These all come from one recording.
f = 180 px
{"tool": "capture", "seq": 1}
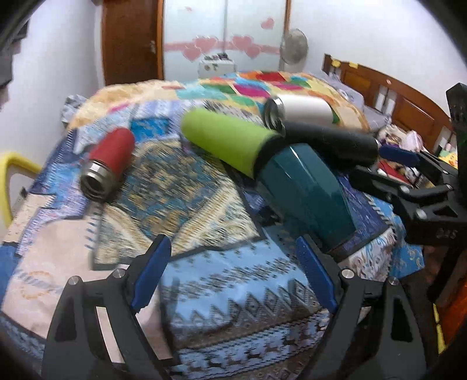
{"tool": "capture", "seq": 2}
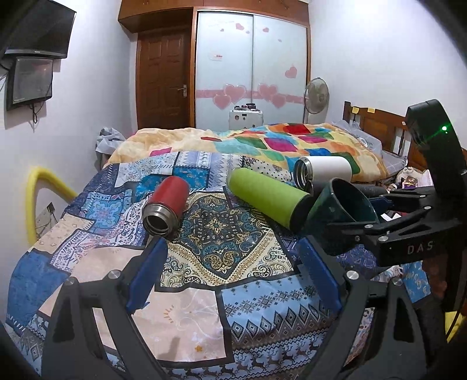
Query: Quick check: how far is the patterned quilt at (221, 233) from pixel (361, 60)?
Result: 193.8 cm.
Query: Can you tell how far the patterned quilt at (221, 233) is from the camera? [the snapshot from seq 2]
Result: 27.3 cm.
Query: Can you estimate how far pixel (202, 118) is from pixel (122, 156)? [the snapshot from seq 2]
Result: 160.5 cm.
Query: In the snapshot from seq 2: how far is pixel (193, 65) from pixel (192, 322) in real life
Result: 223.7 cm.
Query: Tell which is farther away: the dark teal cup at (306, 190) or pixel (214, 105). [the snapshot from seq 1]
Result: Pixel (214, 105).
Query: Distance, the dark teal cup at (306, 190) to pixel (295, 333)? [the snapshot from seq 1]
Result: 12.0 cm.
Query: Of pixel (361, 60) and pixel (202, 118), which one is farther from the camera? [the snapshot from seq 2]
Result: Pixel (202, 118).
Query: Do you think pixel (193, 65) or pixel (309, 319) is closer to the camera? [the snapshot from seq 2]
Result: Pixel (309, 319).
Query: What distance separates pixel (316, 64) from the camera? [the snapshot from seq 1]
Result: 139.6 cm.
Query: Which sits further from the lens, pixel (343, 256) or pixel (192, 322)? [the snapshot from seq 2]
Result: Pixel (343, 256).
